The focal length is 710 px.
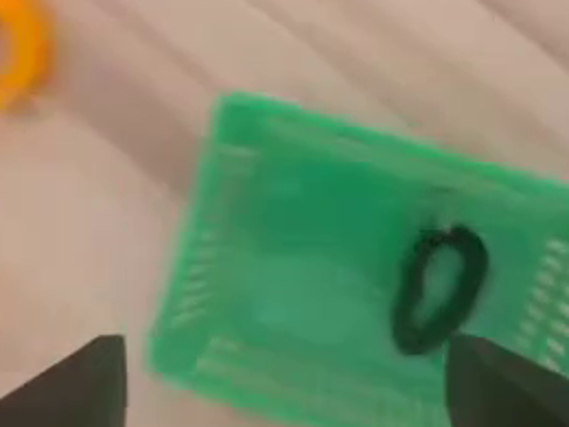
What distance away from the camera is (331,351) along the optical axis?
0.320 m

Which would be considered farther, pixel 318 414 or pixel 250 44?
pixel 250 44

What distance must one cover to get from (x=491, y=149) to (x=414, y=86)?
4.2 centimetres

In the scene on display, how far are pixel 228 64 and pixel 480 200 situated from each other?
0.405 ft

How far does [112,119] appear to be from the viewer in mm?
325

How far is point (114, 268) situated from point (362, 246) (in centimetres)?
11.5

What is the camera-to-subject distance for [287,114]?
10.32 inches

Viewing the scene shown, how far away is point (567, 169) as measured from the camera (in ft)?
1.020

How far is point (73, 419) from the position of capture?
0.073 meters

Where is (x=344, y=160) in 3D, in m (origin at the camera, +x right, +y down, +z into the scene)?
(0.025, -0.022, 0.311)

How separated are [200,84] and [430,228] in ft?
0.393

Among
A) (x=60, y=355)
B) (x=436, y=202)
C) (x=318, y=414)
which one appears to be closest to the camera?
(x=318, y=414)

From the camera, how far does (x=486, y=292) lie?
12.13 inches

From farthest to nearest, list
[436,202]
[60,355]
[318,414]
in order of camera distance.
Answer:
[60,355] → [436,202] → [318,414]

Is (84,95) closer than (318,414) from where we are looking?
No

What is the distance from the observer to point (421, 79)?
31.3 cm

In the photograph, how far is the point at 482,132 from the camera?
31.3 cm

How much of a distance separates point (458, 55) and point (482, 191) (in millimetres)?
63

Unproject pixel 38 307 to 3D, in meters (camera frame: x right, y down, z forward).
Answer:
(-0.120, 0.046, 0.334)

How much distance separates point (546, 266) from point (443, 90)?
8.5 cm

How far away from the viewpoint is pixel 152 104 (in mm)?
323

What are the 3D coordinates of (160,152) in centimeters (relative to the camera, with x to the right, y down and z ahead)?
(-5.7, -2.8, 32.4)

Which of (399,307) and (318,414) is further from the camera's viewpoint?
(399,307)
